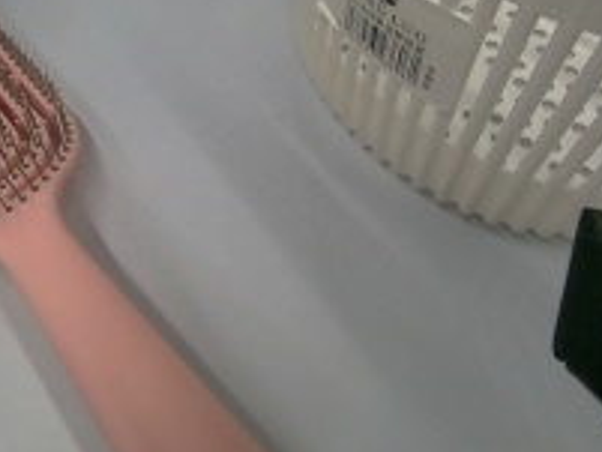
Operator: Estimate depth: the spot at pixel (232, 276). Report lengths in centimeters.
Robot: 19.5 cm
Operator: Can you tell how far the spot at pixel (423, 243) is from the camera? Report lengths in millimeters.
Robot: 205 mm
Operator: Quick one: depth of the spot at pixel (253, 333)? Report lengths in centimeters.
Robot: 18.7 cm
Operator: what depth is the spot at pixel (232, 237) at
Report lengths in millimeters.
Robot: 201 mm
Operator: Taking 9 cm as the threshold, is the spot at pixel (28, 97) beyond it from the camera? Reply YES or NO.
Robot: YES
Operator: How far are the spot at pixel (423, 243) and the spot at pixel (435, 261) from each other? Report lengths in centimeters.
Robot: 0.6 cm
